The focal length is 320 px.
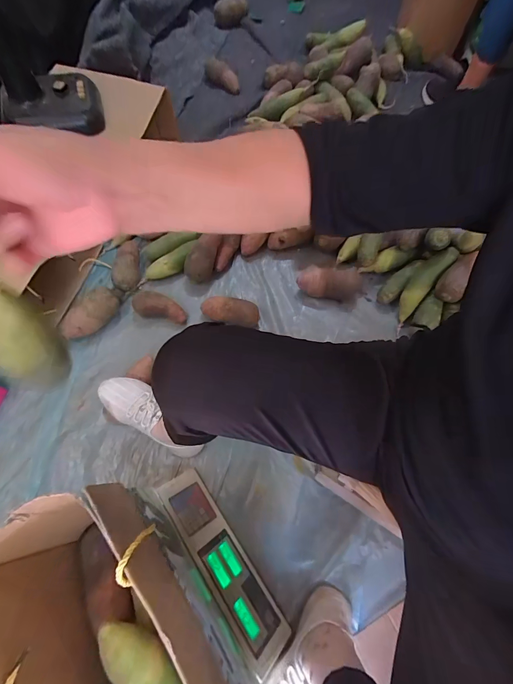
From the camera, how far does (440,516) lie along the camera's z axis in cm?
30.4

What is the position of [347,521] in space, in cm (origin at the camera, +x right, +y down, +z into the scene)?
(18.4, 36.4, 64.7)

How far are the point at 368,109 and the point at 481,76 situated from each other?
1.347 feet

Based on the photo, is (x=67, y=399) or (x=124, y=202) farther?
(x=67, y=399)

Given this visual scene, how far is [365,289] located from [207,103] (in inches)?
37.85

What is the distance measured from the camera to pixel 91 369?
0.784 metres

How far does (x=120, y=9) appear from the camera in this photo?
116.7cm

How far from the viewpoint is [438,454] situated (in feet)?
0.958

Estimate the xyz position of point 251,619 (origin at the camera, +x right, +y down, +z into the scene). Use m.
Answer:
(-0.009, 0.474, 0.544)

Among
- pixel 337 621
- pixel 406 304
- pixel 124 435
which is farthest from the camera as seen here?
pixel 406 304

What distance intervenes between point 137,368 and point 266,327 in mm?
337

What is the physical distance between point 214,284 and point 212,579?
2.179 feet

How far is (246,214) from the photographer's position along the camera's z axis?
264mm

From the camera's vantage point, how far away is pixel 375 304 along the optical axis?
33.60 inches

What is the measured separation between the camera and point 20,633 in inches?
13.34

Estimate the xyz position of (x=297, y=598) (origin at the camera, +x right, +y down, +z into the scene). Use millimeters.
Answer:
(76, 476, 592)

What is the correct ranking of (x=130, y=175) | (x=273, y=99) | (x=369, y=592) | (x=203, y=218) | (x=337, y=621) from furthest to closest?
(x=273, y=99) → (x=369, y=592) → (x=337, y=621) → (x=203, y=218) → (x=130, y=175)

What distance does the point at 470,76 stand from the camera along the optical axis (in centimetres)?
109.7

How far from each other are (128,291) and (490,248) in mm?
812

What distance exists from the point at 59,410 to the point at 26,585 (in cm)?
42.6

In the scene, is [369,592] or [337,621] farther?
[369,592]

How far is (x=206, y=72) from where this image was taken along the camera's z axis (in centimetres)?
121.0

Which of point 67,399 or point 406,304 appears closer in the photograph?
point 67,399
